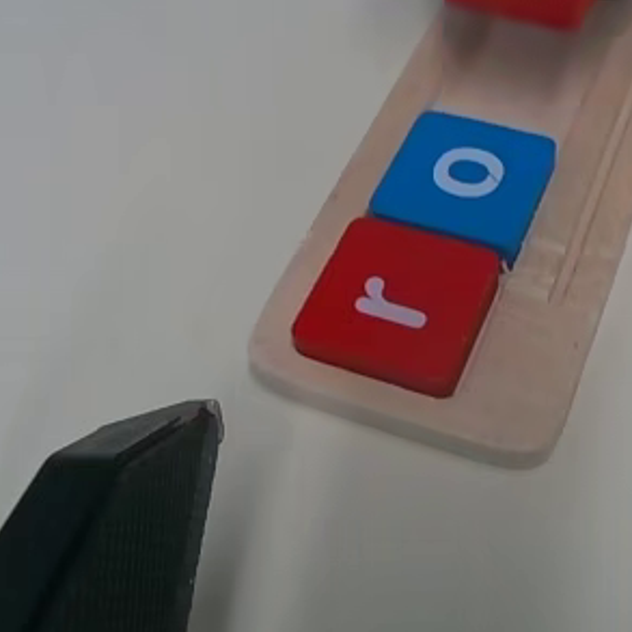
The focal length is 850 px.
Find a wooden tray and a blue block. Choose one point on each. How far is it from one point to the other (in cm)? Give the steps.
Wooden tray: at (594, 89), depth ≈ 16.9 cm
Blue block: at (469, 180), depth ≈ 15.1 cm
Offset in the image plane ≈ 3.4 cm
Depth offset = 16.9 − 15.1 = 1.8 cm
Total distance = √(offset in the image plane² + depth offset²) = √(3.4² + 1.8²) = 3.8 cm
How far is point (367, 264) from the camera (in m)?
0.141
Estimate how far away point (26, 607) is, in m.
0.062
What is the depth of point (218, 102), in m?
0.182
